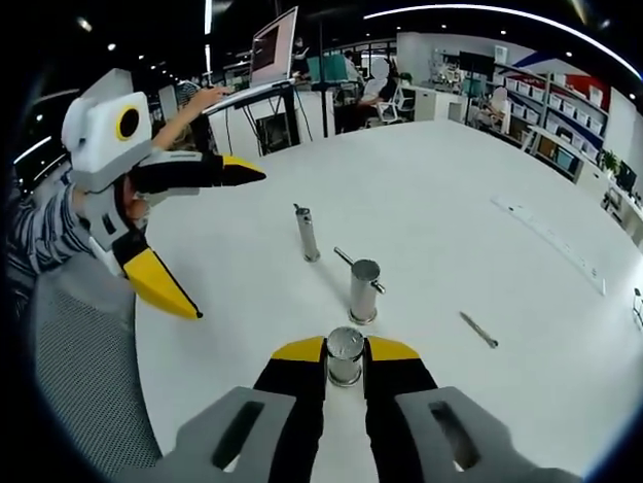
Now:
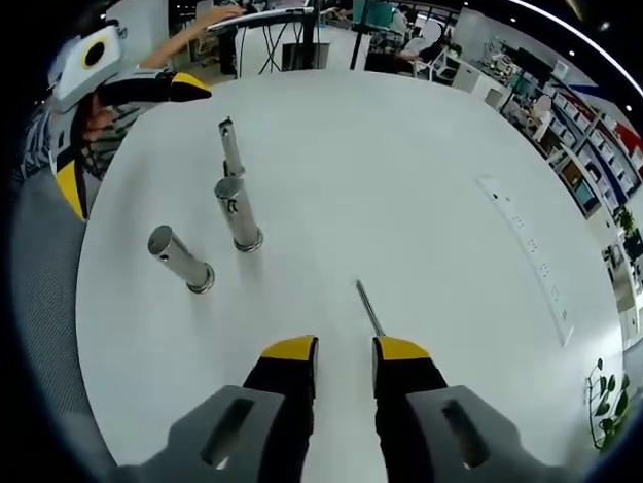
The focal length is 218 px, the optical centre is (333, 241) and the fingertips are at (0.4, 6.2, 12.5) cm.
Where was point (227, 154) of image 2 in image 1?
[303, 240]
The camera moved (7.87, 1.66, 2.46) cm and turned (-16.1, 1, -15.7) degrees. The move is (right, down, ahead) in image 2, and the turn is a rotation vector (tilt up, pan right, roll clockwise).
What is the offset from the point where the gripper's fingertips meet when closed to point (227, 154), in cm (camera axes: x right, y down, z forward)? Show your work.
Same point in image 1: (303, 240)
Lens distortion: too large to triangulate
Estimated depth ≈ 18.1 cm
Right of the camera ≈ -10.2 cm
Down from the camera ≈ -8.3 cm
From the fingertips = (right, down, depth) − fingertips = (-10.2, -8.3, 18.1) − (0.4, 6.2, 12.5) = (-10.6, -14.5, 5.6) cm
If I closed now, would that point be between the fingertips? no
